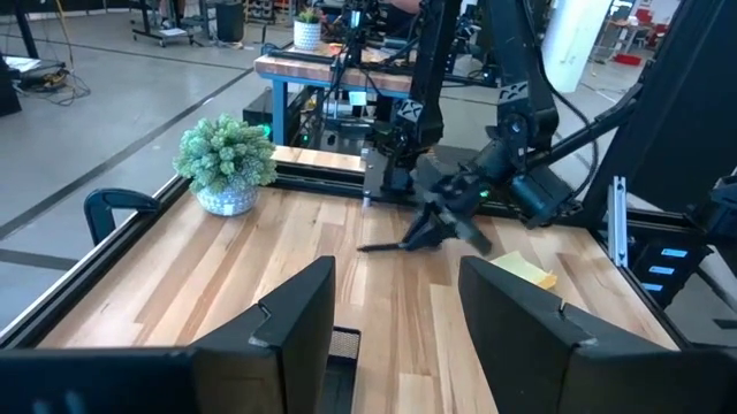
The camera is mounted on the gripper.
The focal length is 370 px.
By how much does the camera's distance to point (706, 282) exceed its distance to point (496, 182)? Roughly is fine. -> The camera's distance to point (706, 282) is greater than its distance to point (496, 182) by 161 cm.
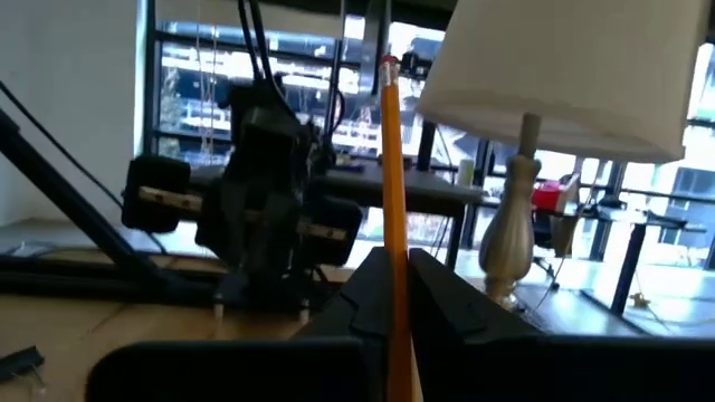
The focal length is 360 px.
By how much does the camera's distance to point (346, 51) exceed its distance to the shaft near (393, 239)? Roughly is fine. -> The camera's distance to point (346, 51) is greater than its distance to the shaft near (393, 239) by 335 cm.
